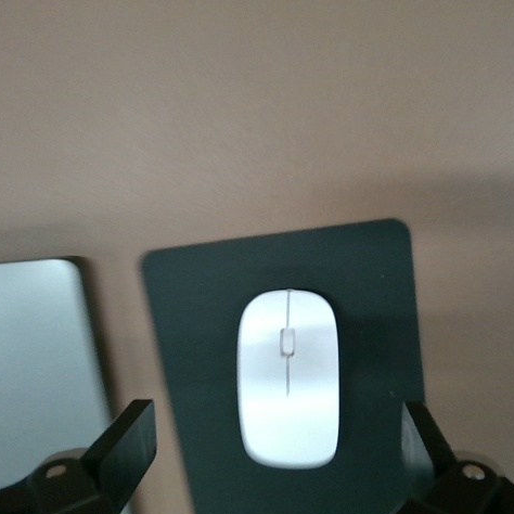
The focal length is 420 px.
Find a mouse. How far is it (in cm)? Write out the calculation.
Pixel: (287, 368)
Edge pixels: (238, 379), (338, 379)
Apparent size = 338 − 238 = 100 px
Physical size ≈ 5.8 cm
Depth = focal length × physical size ÷ apparent size = 420 × 5.8 ÷ 100 = 24.4 cm
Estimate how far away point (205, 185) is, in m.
0.239
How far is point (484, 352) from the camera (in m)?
0.249
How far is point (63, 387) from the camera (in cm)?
25.9
